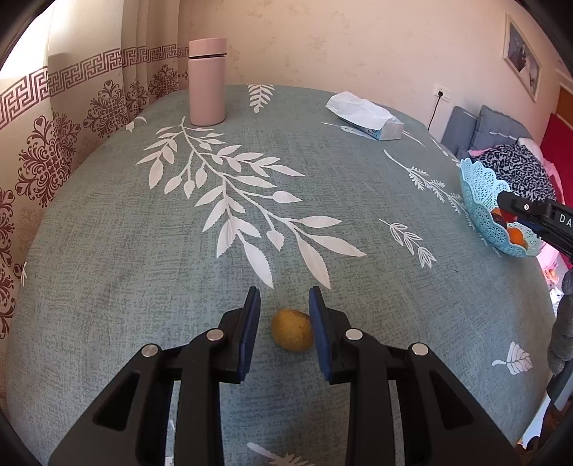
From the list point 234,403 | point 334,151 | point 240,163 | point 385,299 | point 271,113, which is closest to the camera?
point 234,403

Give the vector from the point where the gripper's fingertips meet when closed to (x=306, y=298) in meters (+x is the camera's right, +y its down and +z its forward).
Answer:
(0.016, 0.009, 0.022)

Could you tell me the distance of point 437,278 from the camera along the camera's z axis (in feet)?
0.581

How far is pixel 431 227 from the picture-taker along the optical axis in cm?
23.0

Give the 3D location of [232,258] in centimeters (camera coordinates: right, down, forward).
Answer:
(-3.9, 1.6, 16.7)

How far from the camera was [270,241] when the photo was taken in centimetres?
18.4

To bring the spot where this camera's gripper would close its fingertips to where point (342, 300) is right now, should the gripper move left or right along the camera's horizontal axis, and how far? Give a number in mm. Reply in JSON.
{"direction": "right", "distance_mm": 43}

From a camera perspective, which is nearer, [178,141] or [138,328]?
[138,328]

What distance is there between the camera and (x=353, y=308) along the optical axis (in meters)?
0.148

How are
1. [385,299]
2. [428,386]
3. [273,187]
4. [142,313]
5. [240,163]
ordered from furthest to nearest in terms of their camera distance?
[240,163]
[273,187]
[385,299]
[142,313]
[428,386]

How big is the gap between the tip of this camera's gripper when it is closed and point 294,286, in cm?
2.8

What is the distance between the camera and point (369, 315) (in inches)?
5.71

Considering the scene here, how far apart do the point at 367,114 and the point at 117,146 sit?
43.8cm

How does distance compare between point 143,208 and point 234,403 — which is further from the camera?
point 143,208

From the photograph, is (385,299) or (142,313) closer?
(142,313)

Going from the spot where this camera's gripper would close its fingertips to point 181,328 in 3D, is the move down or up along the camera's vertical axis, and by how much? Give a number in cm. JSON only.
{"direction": "down", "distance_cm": 2.4}

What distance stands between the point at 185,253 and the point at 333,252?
0.400 ft

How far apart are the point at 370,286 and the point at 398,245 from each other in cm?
6.5

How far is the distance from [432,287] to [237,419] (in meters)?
0.190

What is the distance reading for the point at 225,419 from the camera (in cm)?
8.9

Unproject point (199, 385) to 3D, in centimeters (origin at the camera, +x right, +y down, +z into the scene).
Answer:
(-2.5, 4.4, 5.1)

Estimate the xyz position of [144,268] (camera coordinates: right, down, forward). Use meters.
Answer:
(-0.108, 0.025, 0.146)

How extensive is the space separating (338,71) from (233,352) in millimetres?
1254

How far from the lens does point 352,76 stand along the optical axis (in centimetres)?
91.2

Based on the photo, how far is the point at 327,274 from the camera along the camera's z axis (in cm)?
16.9

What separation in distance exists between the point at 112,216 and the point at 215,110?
257 mm

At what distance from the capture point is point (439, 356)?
4.78 inches
